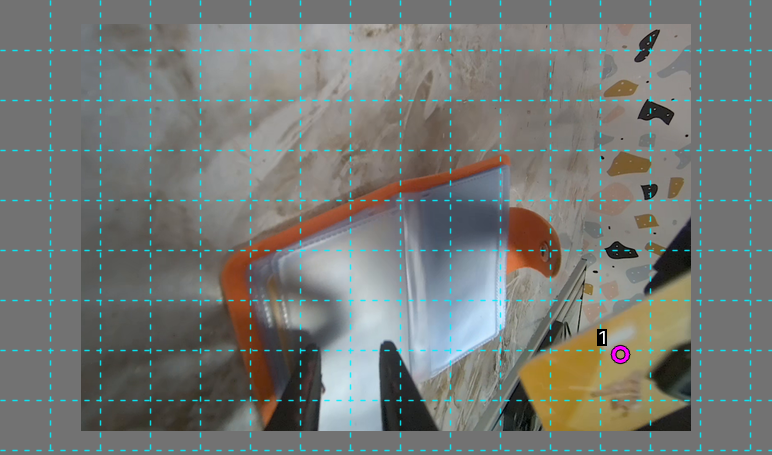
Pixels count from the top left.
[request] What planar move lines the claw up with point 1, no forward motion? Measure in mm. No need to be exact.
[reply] right by 75 millimetres; up by 17 millimetres
